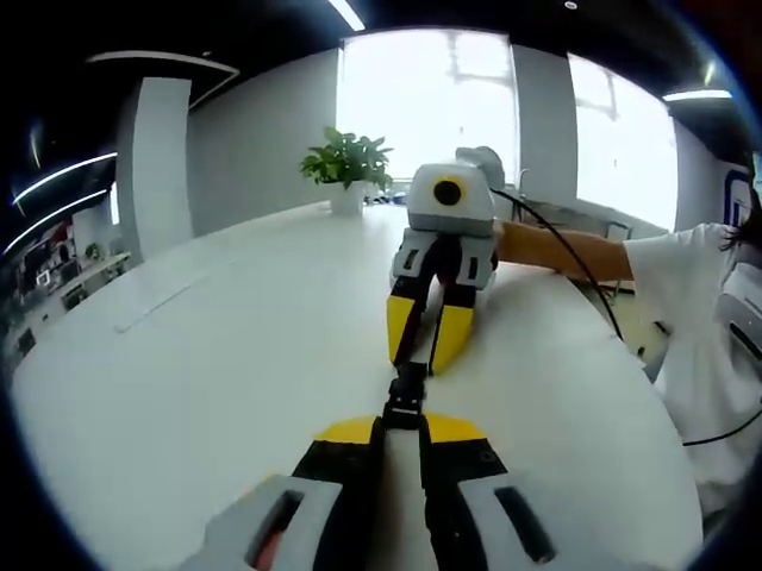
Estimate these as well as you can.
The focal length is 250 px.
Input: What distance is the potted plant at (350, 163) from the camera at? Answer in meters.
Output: The distance from the camera to the potted plant at (350, 163) is 0.856 m.
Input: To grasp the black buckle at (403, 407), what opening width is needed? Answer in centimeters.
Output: The real width of the black buckle at (403, 407) is roughly 1.9 cm.
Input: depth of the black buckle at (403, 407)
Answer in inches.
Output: From the lens, the black buckle at (403, 407) is about 4.9 in away.
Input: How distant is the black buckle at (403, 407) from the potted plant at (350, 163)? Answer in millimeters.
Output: The direct distance between the potted plant at (350, 163) and the black buckle at (403, 407) works out to 946 mm.
